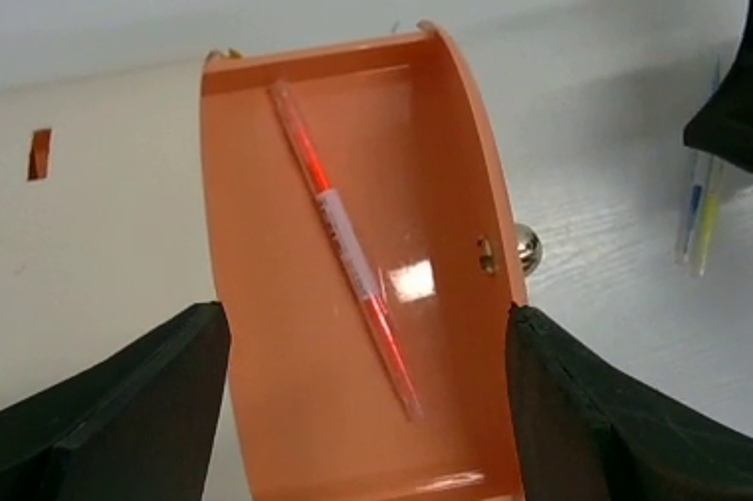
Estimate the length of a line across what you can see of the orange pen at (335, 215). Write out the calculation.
Real size ≈ 14.9 cm
Edges: (279, 81), (421, 417)
Apparent size = √((421 - 279)² + (417 - 81)²) = 365 px
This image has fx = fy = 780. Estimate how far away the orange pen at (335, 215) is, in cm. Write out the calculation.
Depth = focal length × real size / apparent size = 780 × 14.9 / 365 = 31.8 cm
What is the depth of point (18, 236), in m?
0.252
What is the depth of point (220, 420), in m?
0.247
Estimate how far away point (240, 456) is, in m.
0.250
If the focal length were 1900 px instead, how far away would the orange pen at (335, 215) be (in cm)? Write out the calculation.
Depth = focal length × real size / apparent size = 1900 × 14.9 / 365 = 77.6 cm
